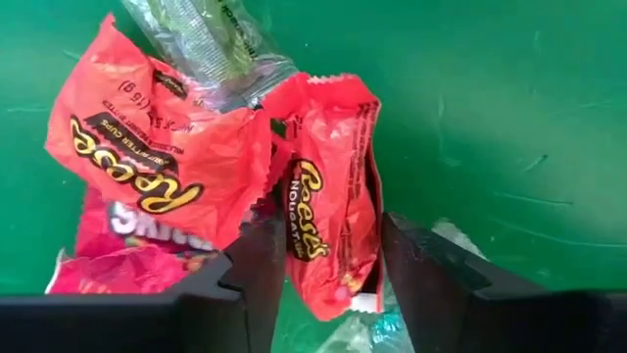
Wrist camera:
Gripper-to-orange-red wrapped sweet at (328, 221) alignment offset, please. Report lengths in cm. Roughly is fine. Reply in plain English.
=> Needs 1 cm left and 1 cm up to point at the orange-red wrapped sweet at (328, 221).
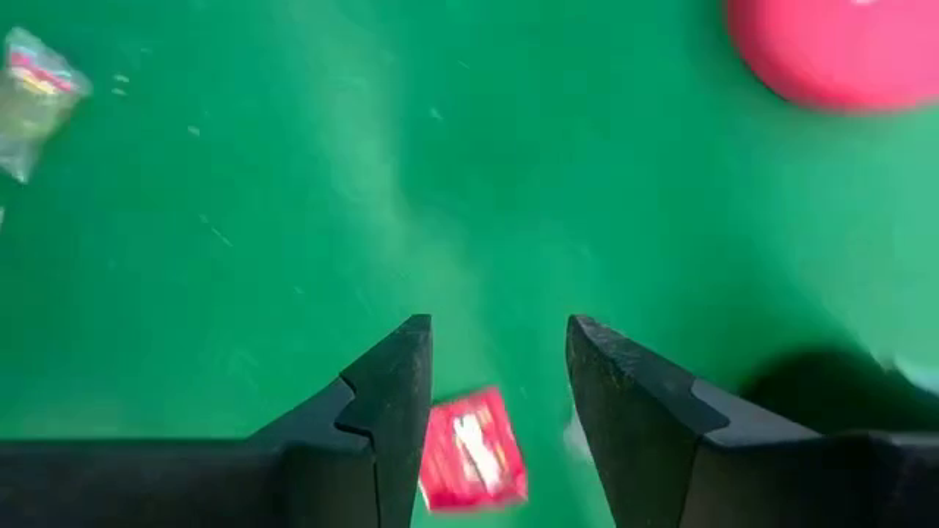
Gripper-to-red packet at (470, 455) alignment offset, please. Report lengths in cm. Roughly is fine. Reply in plain English.
=> Needs 1 cm left and 17 cm down to point at the red packet at (470, 455).
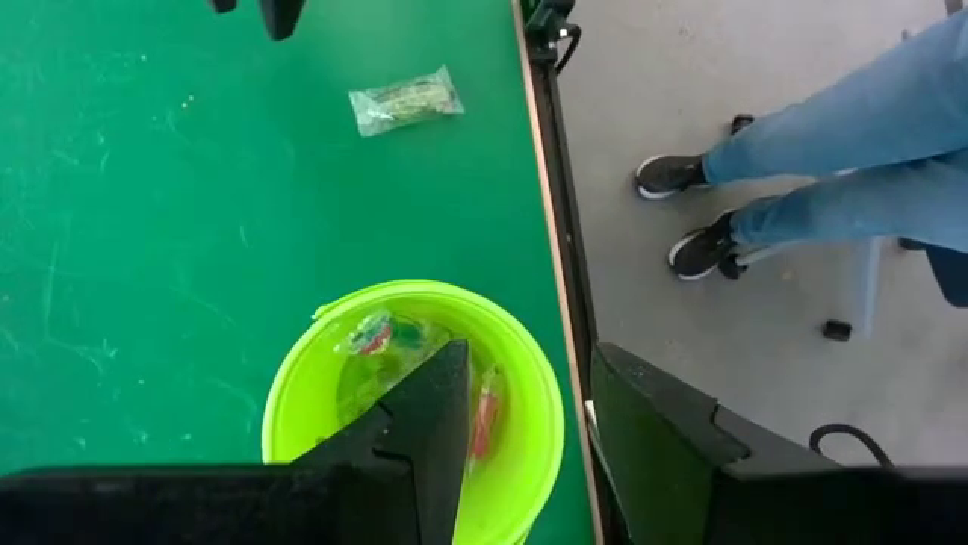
Gripper-to-lime bucket at (295, 401) alignment offset, please. Report lengths in cm. Roughly is fine. Reply in plain English.
=> Needs 11 cm left and 9 cm down to point at the lime bucket at (295, 401).
